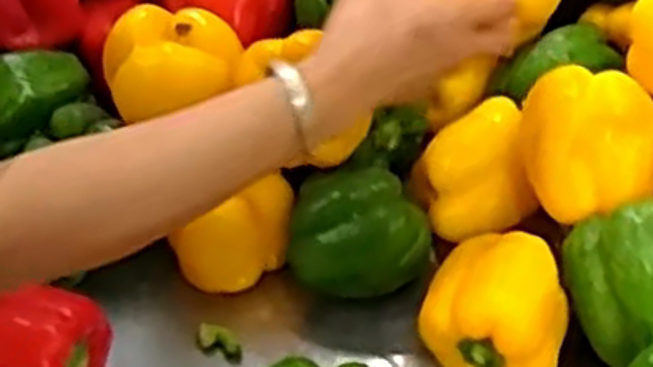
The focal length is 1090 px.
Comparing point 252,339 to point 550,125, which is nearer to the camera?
point 550,125

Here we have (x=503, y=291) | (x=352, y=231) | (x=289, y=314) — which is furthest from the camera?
(x=289, y=314)

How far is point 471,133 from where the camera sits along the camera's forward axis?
2.554 ft

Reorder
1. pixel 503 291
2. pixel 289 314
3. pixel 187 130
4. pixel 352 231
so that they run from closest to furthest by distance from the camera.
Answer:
pixel 187 130 < pixel 503 291 < pixel 352 231 < pixel 289 314

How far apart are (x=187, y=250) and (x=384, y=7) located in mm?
228

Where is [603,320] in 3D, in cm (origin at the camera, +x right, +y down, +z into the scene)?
(17.4, 8.6, 67.9)

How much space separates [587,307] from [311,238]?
18.9 centimetres

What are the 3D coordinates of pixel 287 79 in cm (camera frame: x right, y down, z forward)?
(-2.1, -5.7, 59.8)

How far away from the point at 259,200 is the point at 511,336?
0.192 metres

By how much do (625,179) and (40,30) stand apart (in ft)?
1.549

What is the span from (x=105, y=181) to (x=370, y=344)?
12.01 inches

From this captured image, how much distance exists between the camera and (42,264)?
1.875 feet

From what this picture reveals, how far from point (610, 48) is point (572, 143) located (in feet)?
0.404

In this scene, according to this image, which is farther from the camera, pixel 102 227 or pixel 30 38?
pixel 30 38

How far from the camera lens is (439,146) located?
780mm

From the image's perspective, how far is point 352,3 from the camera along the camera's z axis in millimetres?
622

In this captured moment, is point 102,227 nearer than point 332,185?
Yes

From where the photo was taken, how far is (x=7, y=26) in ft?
2.839

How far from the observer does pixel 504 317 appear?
0.656 metres

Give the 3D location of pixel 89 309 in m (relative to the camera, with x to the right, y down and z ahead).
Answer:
(-0.155, 0.083, 0.716)

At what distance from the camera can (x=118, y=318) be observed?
2.699 feet

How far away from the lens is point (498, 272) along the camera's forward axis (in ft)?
2.212

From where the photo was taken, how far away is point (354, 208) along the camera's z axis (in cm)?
72.8
